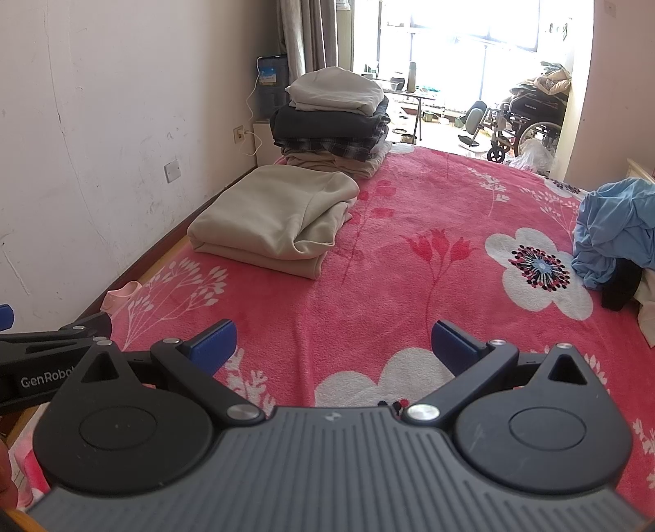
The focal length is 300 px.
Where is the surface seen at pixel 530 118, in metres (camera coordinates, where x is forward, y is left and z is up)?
(1.704, -1.400, 0.958)

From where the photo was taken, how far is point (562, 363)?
0.223 feet

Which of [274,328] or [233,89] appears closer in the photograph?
[274,328]

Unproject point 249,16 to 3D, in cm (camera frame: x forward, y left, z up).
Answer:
(126.5, 46.2, 129.4)

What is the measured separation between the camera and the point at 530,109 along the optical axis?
166.7 centimetres

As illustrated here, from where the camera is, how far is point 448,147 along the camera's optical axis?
219.0 centimetres

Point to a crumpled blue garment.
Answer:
(618, 229)

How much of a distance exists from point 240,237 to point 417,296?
0.266 metres

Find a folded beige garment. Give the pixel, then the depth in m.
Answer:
(274, 221), 0.454 m

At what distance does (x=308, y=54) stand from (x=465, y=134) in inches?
71.45

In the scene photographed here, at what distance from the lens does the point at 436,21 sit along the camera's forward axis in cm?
240.2

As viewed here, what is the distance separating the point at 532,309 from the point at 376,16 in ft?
8.626

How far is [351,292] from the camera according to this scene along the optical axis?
0.416 metres

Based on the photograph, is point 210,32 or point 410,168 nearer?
point 410,168

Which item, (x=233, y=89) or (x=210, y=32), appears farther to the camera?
(x=233, y=89)

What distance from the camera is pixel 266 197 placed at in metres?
0.513

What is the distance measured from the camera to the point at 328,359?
333 mm

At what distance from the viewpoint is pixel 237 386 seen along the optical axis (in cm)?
29.9

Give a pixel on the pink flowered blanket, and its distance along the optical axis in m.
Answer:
[409, 266], 0.461 m

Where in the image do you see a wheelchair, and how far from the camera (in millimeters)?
[524,127], 1780 millimeters

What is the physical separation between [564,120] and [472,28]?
174.1 centimetres
